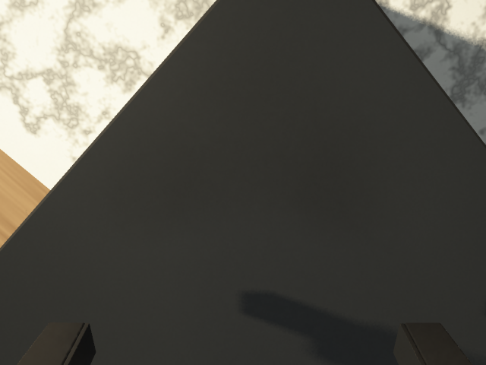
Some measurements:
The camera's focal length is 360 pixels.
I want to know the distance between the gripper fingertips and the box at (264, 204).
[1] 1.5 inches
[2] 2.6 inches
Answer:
1
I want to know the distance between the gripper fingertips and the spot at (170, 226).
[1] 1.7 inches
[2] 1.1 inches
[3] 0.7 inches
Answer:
1
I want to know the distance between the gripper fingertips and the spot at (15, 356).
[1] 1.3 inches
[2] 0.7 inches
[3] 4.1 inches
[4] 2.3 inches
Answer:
3
